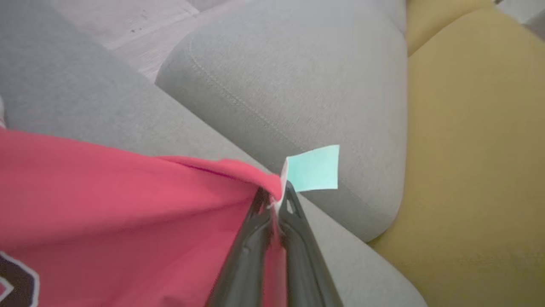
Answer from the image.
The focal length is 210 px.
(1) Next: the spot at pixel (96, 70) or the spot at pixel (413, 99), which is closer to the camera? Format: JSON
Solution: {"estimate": "spot at pixel (96, 70)"}
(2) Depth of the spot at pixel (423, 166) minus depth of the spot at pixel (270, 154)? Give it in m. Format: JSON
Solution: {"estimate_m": 0.129}
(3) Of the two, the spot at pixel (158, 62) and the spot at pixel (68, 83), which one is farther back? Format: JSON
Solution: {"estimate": "spot at pixel (158, 62)"}
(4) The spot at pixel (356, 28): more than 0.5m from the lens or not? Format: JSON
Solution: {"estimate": true}
